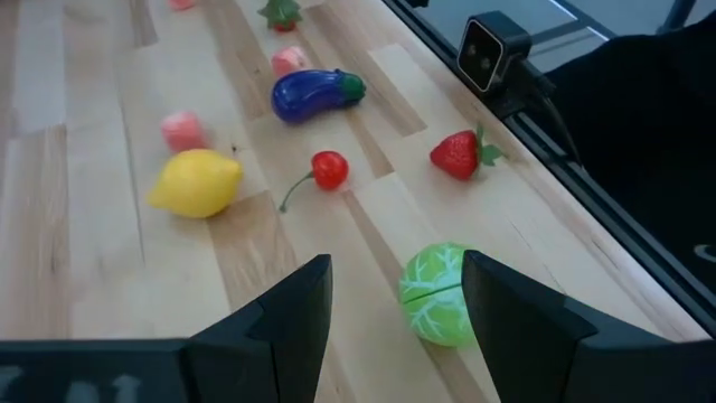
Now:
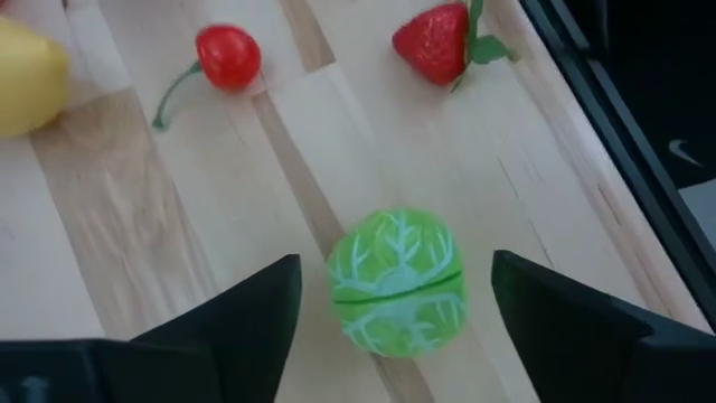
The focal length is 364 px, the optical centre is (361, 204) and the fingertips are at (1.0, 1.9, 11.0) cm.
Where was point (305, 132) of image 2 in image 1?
[377, 212]
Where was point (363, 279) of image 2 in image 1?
[423, 280]
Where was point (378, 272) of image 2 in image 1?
[434, 275]
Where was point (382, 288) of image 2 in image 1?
[437, 284]
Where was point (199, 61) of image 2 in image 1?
[312, 171]
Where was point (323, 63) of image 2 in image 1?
[386, 172]
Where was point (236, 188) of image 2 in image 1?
[331, 247]
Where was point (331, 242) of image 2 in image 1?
[397, 280]
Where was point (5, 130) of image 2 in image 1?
[197, 212]
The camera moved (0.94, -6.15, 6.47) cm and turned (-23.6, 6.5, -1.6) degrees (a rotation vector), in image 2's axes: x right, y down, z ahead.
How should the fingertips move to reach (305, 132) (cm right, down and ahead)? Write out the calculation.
In image 1: (377, 212)
Lens distortion: small
With the camera's turn undone = (377, 212) rotated by (23.6, -6.5, 1.6) degrees = (337, 54)
Shift in y = 54 − 132 = -78 px
Pixels from centre = 54 − 204 = -150 px
Depth = (focal length × move down − pixels from centre × move ahead) ÷ shift = (364 × (-6.15) − (-150) × 6.47) ÷ (-78) = (-2238.6 − (-970.5)) ÷ (-78) = -1268.1 ÷ (-78) = 16.3 cm
Right of the camera = (x − centre x) × depth ÷ focal length = (305 − 361) × 16.3 ÷ 364 = -2.5 cm
Down from the camera = (y − centre y) × depth ÷ focal length = (132 − 204) × 16.3 ÷ 364 = -3.2 cm
Offset = (right, down, depth) − fingertips = (-2.5, -3.2, 16.3) − (1.0, 1.9, 11.0) = (-3.5, -5.1, 5.3) cm
Between the fingers? no
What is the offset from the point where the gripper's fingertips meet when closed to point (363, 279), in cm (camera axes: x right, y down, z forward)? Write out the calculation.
In image 1: (423, 280)
Lens distortion: small
With the camera's turn undone = (423, 280) rotated by (23.6, -6.5, 1.6) degrees = (381, 129)
Shift in y = 129 − 279 = -150 px
Pixels from centre = 129 − 204 = -75 px
Depth = (focal length × move down − pixels from centre × move ahead) ÷ shift = (364 × (-6.15) − (-75) × 6.47) ÷ (-150) = (-2238.6 − (-485.25)) ÷ (-150) = -1753.35 ÷ (-150) = 11.7 cm
Right of the camera = (x − centre x) × depth ÷ focal length = (363 − 361) × 11.7 ÷ 364 = 0.1 cm
Down from the camera = (y − centre y) × depth ÷ focal length = (279 − 204) × 11.7 ÷ 364 = 2.4 cm
Offset = (right, down, depth) − fingertips = (0.1, 2.4, 11.7) − (1.0, 1.9, 11.0) = (-0.9, 0.5, 0.7) cm
Between the fingers? maybe
